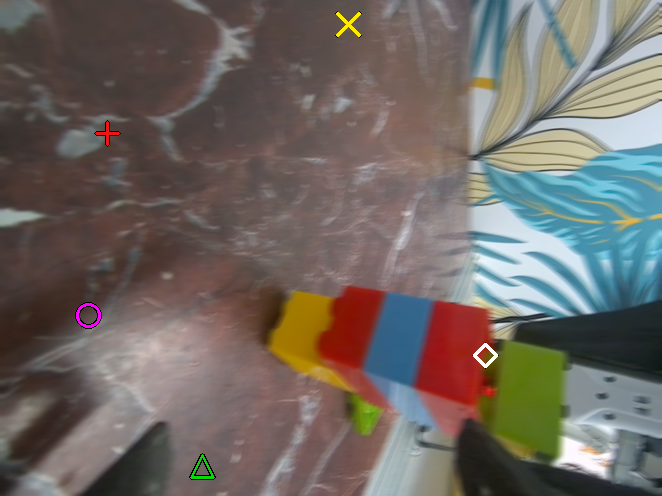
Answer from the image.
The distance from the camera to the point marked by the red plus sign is 9.7 cm.
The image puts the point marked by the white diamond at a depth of 11.8 cm.
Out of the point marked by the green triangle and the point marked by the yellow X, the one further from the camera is the point marked by the yellow X.
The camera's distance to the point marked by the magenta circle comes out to 9.5 cm.
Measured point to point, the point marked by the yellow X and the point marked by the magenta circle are 21.3 cm apart.
